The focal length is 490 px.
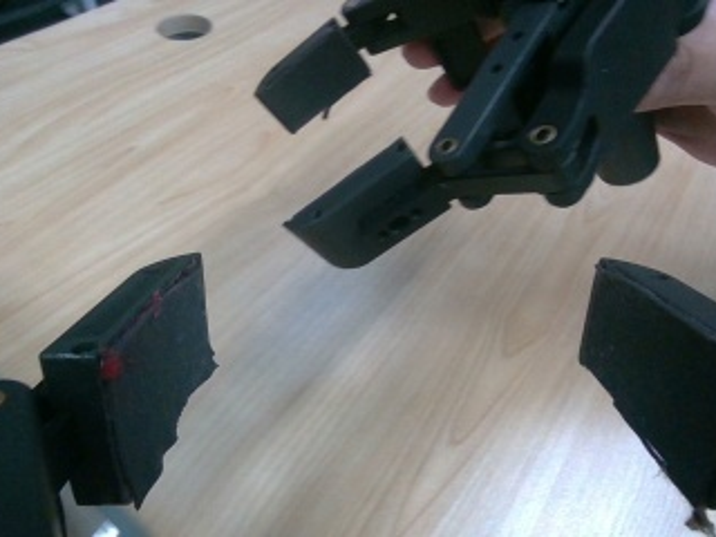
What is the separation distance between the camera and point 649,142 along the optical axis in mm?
185

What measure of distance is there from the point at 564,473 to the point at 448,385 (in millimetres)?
65

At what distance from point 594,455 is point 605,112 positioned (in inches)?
7.03

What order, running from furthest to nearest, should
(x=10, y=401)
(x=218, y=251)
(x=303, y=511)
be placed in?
1. (x=218, y=251)
2. (x=303, y=511)
3. (x=10, y=401)

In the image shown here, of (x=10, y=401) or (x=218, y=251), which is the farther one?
(x=218, y=251)

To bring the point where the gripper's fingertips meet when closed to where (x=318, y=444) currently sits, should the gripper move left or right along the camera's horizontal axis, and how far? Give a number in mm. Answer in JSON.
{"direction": "left", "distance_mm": 26}

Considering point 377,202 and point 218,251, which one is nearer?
point 377,202

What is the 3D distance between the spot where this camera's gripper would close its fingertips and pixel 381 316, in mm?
158

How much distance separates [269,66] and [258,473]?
33.5 centimetres

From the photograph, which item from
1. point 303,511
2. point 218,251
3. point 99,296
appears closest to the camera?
point 303,511

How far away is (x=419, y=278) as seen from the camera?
11.37 inches

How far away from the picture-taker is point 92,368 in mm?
58

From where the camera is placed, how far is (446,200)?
0.126 meters

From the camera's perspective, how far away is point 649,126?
18.2 cm

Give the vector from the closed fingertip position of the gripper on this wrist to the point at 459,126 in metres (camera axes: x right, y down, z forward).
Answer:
(0.017, -0.042, 0.005)

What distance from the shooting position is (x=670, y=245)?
323 millimetres

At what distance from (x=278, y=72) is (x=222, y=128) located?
0.639 ft

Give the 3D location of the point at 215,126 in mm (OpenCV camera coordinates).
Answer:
(-106, -106, 361)

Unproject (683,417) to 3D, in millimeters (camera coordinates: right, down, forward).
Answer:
(51, 23, 76)

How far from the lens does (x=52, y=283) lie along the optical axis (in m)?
0.267

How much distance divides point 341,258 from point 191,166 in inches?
9.33

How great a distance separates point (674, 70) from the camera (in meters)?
0.134

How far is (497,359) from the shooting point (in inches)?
10.25

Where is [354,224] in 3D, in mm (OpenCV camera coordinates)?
(-1, -11, 128)

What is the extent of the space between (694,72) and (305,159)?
0.249m

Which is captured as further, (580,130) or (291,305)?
(291,305)

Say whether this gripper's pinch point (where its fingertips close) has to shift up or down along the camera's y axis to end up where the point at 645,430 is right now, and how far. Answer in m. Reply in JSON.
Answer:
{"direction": "down", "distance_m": 0.021}
